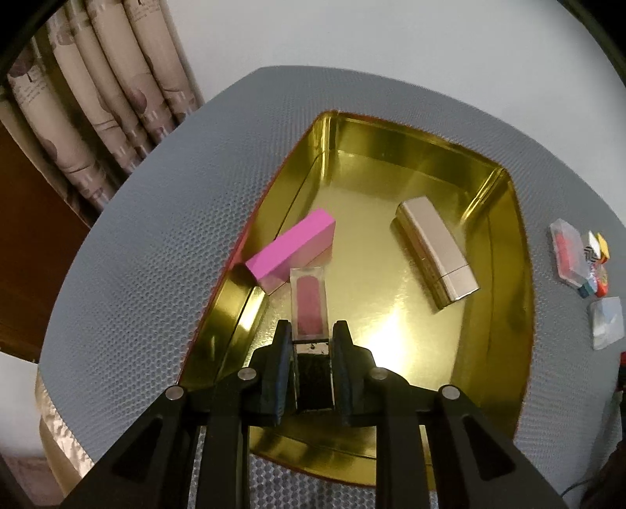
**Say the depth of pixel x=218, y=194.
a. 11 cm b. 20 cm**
b

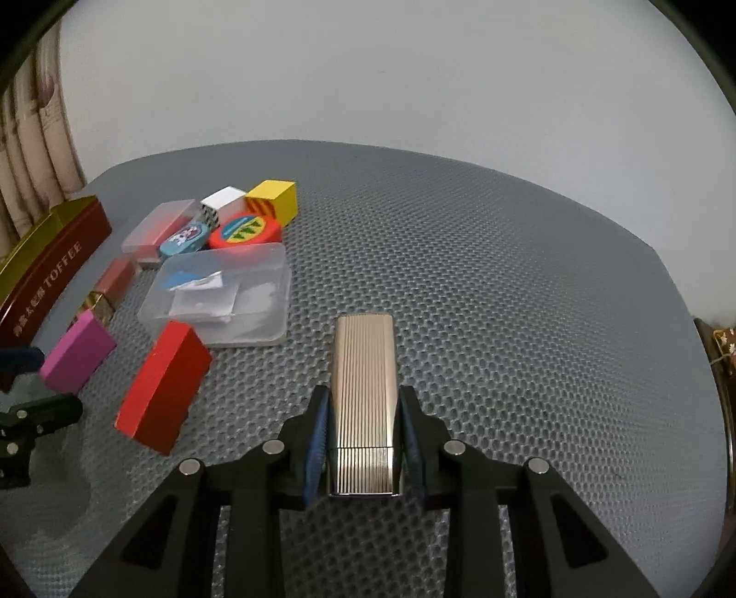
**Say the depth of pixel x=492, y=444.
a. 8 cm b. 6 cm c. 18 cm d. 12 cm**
d

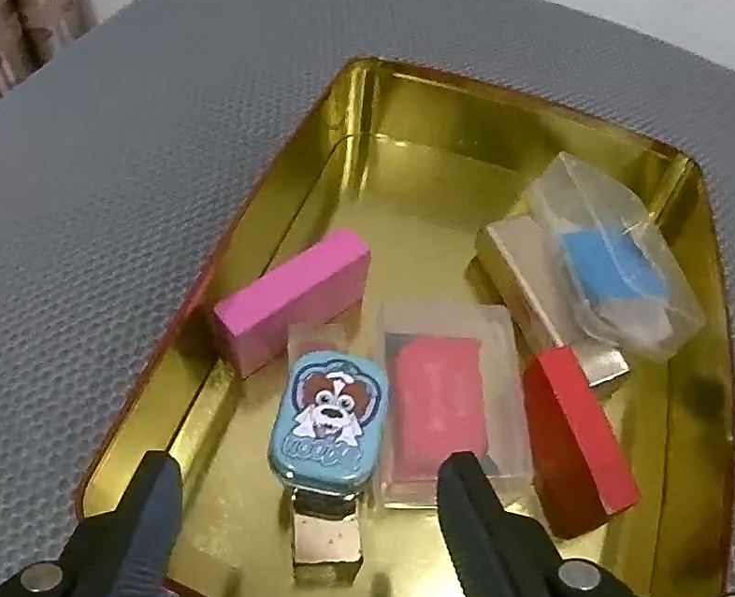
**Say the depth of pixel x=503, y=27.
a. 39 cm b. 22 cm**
a

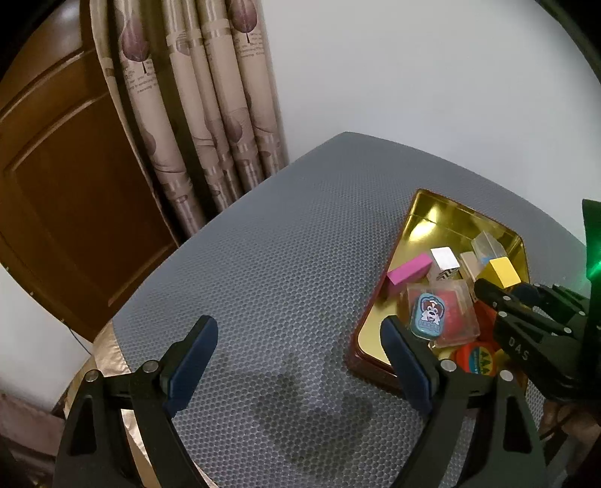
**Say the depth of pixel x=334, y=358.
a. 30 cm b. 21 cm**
b

